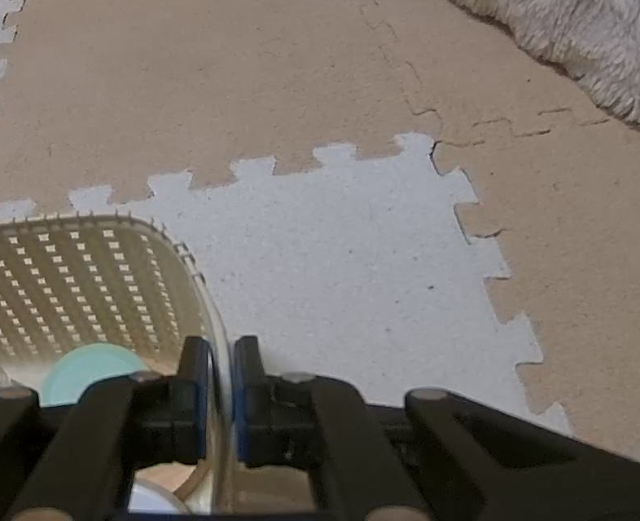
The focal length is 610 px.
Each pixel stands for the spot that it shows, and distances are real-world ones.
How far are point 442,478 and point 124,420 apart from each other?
0.045 m

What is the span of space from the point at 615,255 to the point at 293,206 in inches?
6.97

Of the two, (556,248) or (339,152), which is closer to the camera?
(556,248)

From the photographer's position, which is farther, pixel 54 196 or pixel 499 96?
pixel 499 96

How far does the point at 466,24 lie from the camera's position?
0.411 metres

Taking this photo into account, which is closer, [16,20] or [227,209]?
[227,209]

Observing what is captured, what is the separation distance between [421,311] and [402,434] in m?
0.201

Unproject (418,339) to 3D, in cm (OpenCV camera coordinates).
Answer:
(4.6, 3.7, 27.6)

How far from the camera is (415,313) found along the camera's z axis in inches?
11.18

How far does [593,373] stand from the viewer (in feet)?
0.863

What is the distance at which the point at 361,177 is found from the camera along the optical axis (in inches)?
13.04

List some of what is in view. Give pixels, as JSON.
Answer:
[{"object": "mint round lid", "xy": [90, 373]}]

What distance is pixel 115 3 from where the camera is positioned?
440mm

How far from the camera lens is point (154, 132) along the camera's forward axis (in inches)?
13.92

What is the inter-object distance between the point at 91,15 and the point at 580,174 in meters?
0.381

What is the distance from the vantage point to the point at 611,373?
26.3 cm

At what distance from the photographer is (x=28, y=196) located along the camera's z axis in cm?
32.6

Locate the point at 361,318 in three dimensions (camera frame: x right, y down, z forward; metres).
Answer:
(0.020, 0.027, 0.282)
